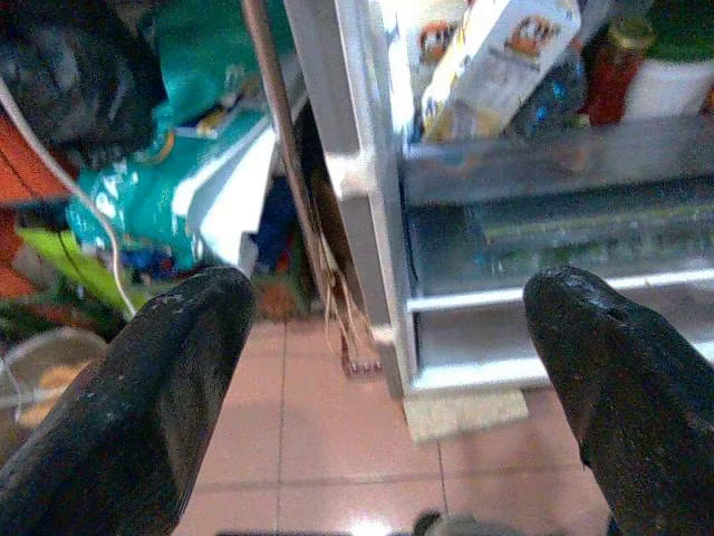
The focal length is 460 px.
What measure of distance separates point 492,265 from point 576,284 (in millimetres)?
441

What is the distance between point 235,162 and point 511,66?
0.300 metres

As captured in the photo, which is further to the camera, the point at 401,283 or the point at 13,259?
the point at 13,259

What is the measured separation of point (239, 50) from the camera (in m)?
0.514

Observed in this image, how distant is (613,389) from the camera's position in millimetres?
69

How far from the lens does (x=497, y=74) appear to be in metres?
0.392

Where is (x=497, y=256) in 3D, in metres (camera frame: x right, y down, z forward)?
(0.158, -0.011, 0.519)

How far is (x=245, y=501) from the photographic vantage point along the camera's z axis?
772 mm

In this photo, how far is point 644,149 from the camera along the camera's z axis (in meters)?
0.468

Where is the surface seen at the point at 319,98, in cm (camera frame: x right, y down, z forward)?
(-2.3, -9.3, 25.1)

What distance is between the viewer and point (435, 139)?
0.455m

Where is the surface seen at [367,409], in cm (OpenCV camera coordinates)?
(1.4, 26.1, 81.8)

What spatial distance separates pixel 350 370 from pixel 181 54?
1.858 feet

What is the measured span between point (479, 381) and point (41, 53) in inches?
27.07

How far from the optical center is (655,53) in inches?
15.64

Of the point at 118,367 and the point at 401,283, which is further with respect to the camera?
the point at 401,283

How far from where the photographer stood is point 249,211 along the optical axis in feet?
1.628

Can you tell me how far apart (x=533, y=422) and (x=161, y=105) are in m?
0.741

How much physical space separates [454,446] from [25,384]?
0.814 meters

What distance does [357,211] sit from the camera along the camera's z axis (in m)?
0.333

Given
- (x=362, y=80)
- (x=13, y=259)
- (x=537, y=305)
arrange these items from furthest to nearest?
1. (x=13, y=259)
2. (x=362, y=80)
3. (x=537, y=305)

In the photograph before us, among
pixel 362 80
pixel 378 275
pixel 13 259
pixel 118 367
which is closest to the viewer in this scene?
pixel 118 367

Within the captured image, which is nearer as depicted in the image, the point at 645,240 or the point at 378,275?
the point at 378,275
